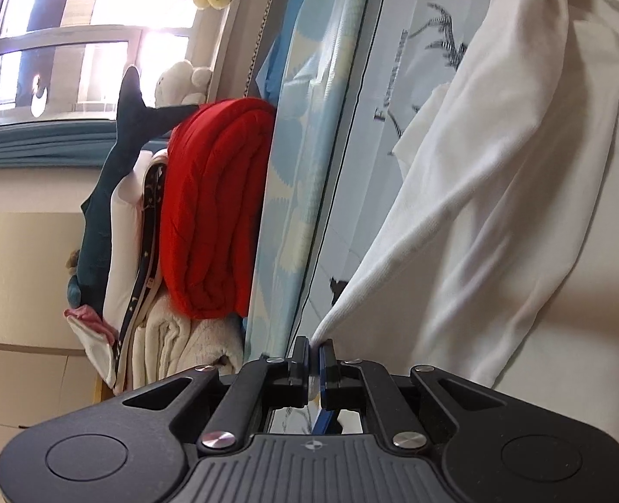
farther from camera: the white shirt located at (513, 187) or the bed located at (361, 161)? The bed.
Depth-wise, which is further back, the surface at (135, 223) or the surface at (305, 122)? The surface at (135, 223).
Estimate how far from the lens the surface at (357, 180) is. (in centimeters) 41 cm.
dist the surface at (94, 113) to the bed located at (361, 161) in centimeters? 203 cm.
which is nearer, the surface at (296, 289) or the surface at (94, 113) The surface at (296, 289).
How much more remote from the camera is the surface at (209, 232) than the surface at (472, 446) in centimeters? 68 cm.
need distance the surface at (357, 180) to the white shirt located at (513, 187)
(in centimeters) 24 cm.
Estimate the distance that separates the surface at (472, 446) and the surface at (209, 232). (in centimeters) 74 cm.
